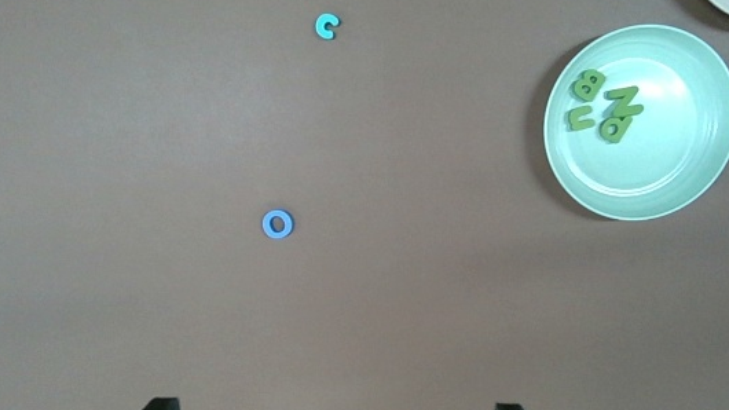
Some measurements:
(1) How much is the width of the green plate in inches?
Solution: My estimate is 7.8 inches.
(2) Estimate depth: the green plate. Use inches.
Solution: That's 21.9 inches.
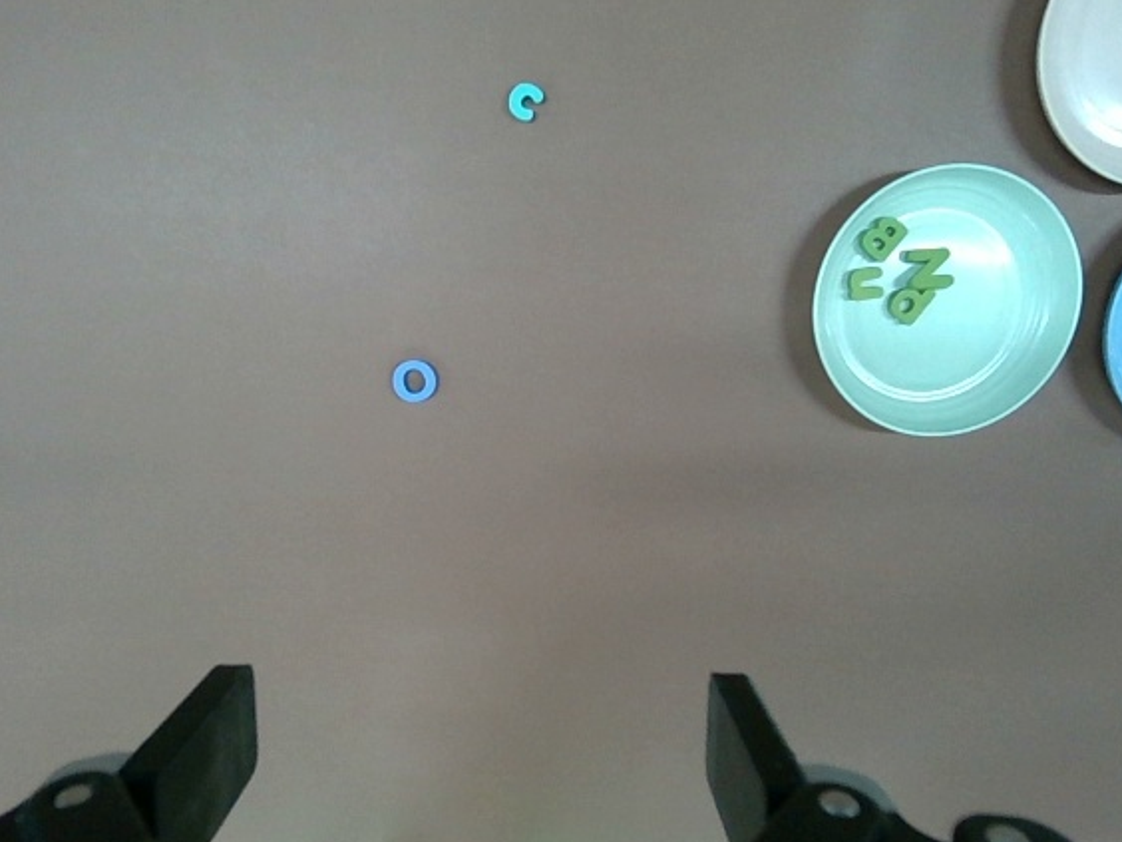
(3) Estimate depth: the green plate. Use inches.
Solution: That's 22.8 inches.
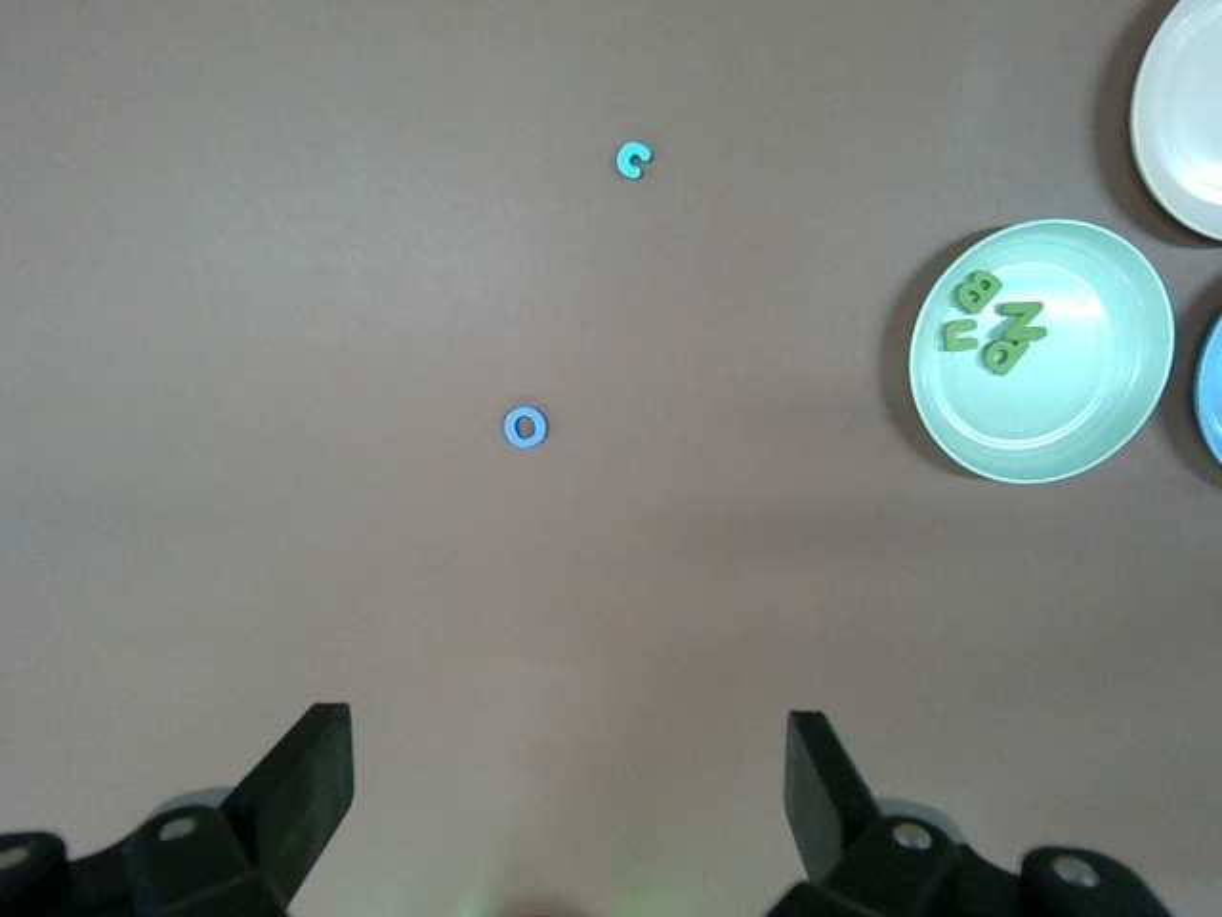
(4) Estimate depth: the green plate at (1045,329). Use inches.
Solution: That's 22.3 inches.
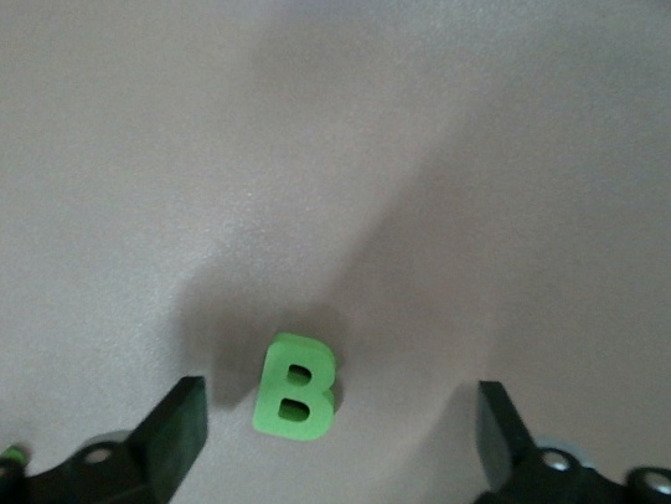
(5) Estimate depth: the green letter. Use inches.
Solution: That's 6.1 inches.
